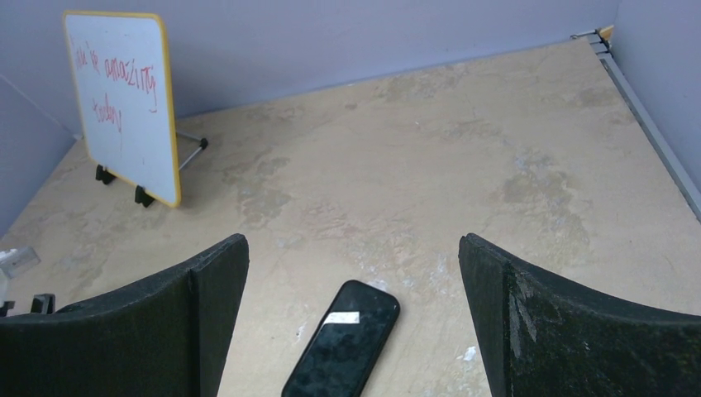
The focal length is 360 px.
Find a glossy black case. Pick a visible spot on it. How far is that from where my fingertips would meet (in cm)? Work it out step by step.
Where the fingertips would meet: at (353, 241), depth: about 15.0 cm
Glossy black case: at (336, 361), depth: about 37.3 cm
Ahead = object depth - fingertip depth = 37.3 - 15.0 = 22.3 cm
Right of the fingertips: about -2.0 cm
Down from the fingertips: about 14.9 cm
Straight-line distance = sqrt(ahead^2 + right^2 + down^2) = sqrt(22.3^2 + (-2.0)^2 + 14.9^2) = 26.9 cm
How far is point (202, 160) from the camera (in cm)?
66.3
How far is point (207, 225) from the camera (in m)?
0.559
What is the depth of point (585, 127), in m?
0.479
